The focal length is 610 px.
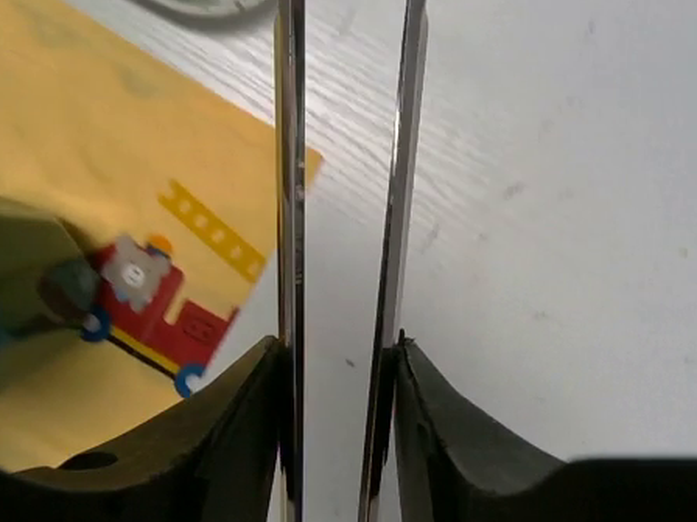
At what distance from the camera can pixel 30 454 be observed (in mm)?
287

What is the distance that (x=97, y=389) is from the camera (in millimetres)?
284

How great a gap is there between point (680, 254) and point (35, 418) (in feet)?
1.02

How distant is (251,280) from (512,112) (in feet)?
0.46

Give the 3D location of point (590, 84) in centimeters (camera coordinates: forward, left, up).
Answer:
(27.1, -10.8, 7.9)

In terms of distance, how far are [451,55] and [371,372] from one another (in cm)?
14.7

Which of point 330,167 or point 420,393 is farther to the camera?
point 330,167

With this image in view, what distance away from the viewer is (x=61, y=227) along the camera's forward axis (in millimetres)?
266

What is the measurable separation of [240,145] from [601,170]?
163 millimetres

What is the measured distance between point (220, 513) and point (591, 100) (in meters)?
0.25

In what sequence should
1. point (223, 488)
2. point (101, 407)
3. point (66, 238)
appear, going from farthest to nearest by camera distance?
point (101, 407), point (66, 238), point (223, 488)

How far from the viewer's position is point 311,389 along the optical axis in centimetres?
28.3

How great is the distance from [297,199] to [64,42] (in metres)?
0.12

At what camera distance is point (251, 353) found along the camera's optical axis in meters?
0.13

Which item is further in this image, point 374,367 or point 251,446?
point 374,367

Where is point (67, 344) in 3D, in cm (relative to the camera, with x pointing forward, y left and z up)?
(26.6, 12.2, -3.6)

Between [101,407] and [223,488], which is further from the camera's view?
[101,407]

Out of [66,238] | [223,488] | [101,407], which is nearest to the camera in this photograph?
[223,488]

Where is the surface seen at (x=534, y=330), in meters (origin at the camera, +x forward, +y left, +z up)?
(0.280, -0.087, -0.032)

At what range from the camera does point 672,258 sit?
0.909ft

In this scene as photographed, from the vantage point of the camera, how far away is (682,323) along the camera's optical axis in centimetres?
28.0

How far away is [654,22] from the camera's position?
0.27 meters

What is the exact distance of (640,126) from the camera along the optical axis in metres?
0.27
